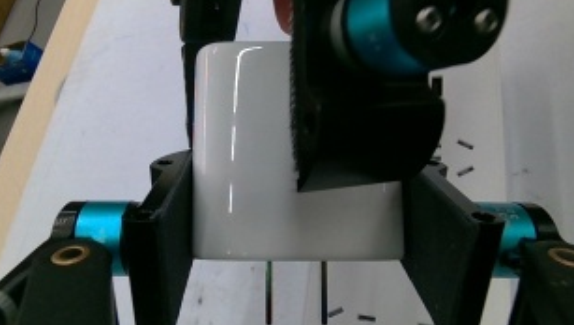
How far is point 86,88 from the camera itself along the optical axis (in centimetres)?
37.2

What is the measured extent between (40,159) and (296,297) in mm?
278

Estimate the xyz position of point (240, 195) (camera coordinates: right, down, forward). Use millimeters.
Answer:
(-9, 7, 80)

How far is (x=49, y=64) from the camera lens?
1.410 feet

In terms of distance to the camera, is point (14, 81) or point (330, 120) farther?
point (14, 81)

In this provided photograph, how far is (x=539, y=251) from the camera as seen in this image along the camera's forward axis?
0.222ft

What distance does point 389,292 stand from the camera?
18.3 cm

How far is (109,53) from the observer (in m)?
0.382

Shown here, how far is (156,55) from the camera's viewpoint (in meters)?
0.355

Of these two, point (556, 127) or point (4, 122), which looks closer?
point (556, 127)

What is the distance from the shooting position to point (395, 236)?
0.280 feet

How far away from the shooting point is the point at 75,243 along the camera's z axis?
65 mm

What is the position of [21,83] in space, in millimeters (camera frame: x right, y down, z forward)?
(-1055, -316, 1543)

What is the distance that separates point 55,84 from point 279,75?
410 millimetres

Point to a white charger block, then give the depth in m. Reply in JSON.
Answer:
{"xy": [255, 167], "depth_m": 0.080}

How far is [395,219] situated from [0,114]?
1951 millimetres

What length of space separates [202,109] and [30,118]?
16.07 inches

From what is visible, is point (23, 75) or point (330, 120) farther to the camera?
point (23, 75)
